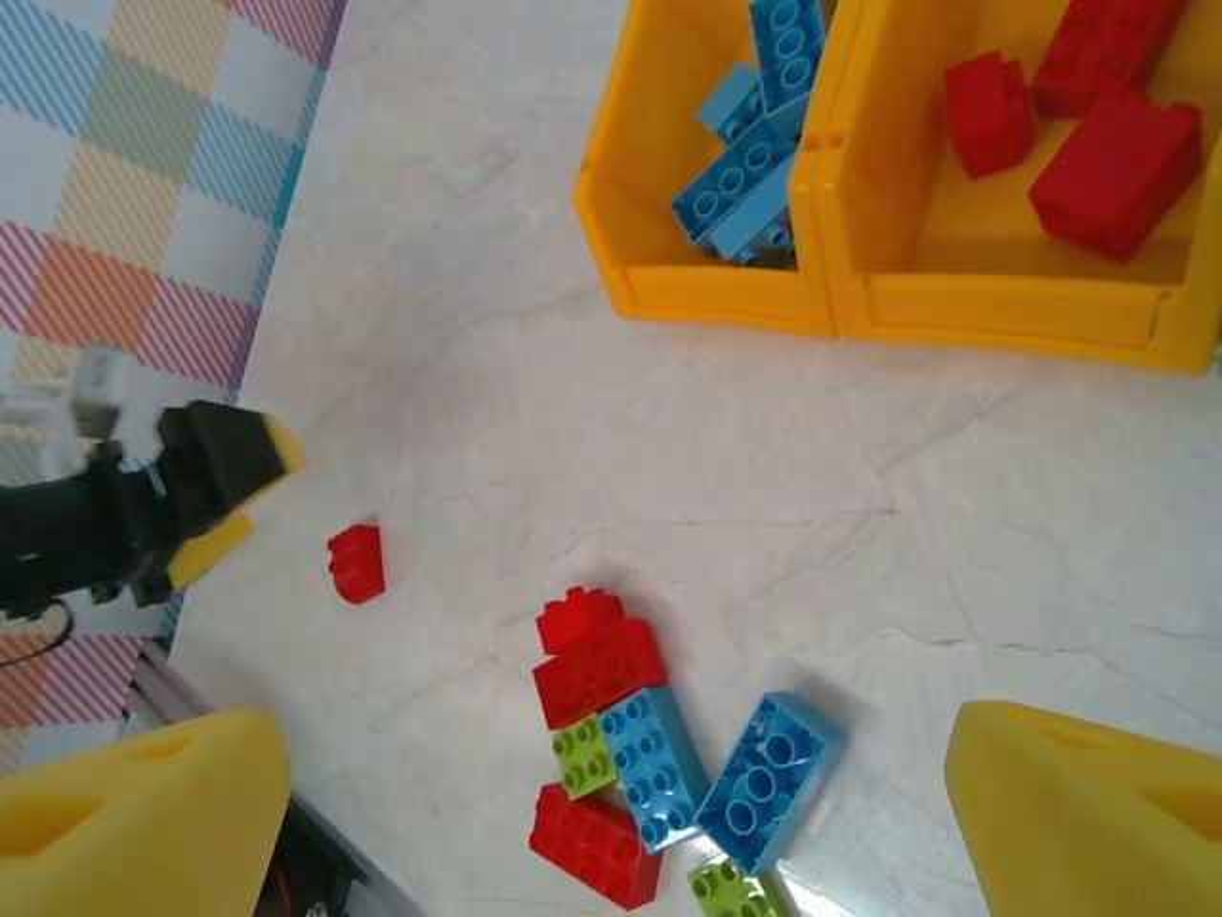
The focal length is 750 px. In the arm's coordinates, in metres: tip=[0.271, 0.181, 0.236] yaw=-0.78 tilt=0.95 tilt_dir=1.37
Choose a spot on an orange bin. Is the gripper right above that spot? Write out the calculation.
Orange bin: at (707, 291)
Where the gripper would land: (1001, 700)
Gap right in the picture ≈ -0.086 m
Gap up in the picture ≈ 0.174 m
Picture right, in the arm's axes = (cos(yaw), sin(yaw)) = (cos(-0.78), sin(-0.78)) = (0.711, -0.703)
Picture up, in the arm's axes = (-sin(yaw), cos(yaw)) = (0.703, 0.711)
Move = gap right * picture right + gap up * picture up = -0.086 * (0.711, -0.703) + 0.174 * (0.703, 0.711) = (0.061, 0.184) m
New position = tip + move = (0.271, 0.181) + (0.061, 0.184) = (0.332, 0.365) m
Distance to move = sqrt(0.061^2 + 0.184^2) = 0.194 m
Lined up (within 0.02 m)? 0.194 >= 0.02, so no
